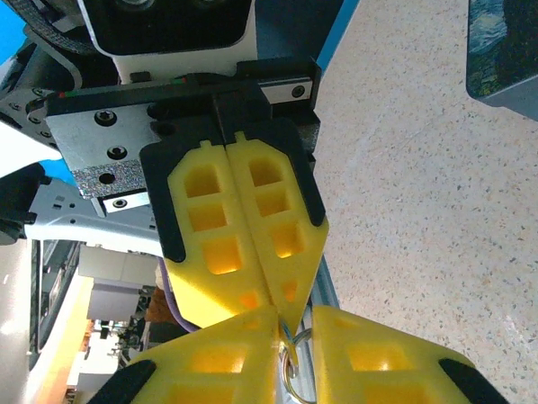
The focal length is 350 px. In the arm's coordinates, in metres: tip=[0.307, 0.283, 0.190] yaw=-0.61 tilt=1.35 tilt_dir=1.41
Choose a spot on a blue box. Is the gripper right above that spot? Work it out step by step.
Blue box: at (522, 44)
Spot straight below the gripper: right of the image
Error right in the image ≈ 0.048 m (measured parallel to the ground, though from here the point appears left of the landing spot)
Error up in the image ≈ 0.134 m
Image right, in the arm's axes = (cos(yaw), sin(yaw)) = (cos(-0.61), sin(-0.61)) = (0.820, -0.573)
Image up, in the arm's axes = (-sin(yaw), cos(yaw)) = (0.573, 0.820)
Move = error right × image right + error up × image up = 0.048 × (0.820, -0.573) + 0.134 × (0.573, 0.820) = (0.116, 0.082) m
Goal = tip + move = (0.307, 0.283) + (0.116, 0.082) = (0.423, 0.365) m
Distance to move = √(0.116² + 0.082²) = 0.142 m
Lined up (within 0.02 m)? 0.142 ≥ 0.02, so no
